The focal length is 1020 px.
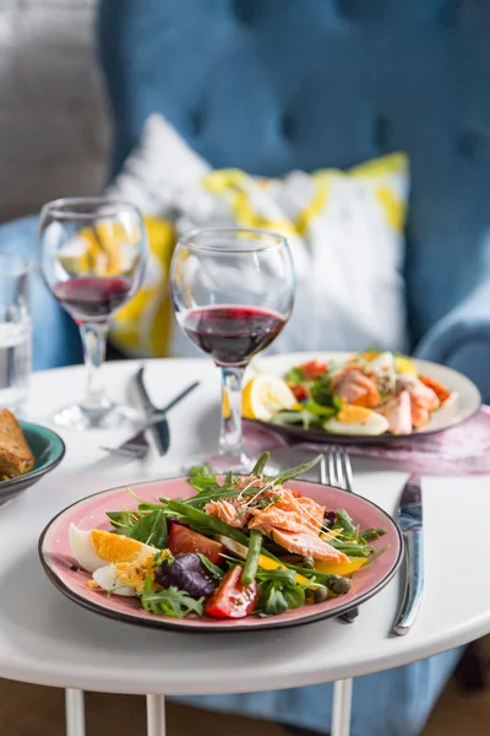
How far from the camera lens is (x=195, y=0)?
102 inches

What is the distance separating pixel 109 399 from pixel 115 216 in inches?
9.4

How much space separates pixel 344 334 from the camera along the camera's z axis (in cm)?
229

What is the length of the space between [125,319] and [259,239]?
118cm

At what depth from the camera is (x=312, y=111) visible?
2.58 metres

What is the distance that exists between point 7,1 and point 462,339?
177 centimetres

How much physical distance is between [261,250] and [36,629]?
458mm

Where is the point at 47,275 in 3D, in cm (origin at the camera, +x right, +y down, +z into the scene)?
(-25, -12, 127)

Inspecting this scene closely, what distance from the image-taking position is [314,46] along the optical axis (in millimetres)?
2568

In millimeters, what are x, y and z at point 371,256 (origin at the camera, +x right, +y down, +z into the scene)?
(296, -259, 2373)

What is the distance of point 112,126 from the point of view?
269 centimetres

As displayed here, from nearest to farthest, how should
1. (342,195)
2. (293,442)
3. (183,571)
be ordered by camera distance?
(183,571)
(293,442)
(342,195)

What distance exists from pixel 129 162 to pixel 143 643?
1868 millimetres

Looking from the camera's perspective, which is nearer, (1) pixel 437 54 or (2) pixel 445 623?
(2) pixel 445 623

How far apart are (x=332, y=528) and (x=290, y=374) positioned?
490 millimetres

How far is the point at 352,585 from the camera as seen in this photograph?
0.76 m

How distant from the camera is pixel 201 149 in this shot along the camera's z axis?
262cm

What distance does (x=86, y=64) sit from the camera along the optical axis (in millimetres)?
3053

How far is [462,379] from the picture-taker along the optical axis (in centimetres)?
132

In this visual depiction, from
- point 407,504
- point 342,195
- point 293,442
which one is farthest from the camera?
point 342,195

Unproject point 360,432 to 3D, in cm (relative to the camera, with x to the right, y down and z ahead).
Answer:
(13, 7, 113)

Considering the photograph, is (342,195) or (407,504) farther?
(342,195)

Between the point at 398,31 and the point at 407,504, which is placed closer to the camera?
the point at 407,504
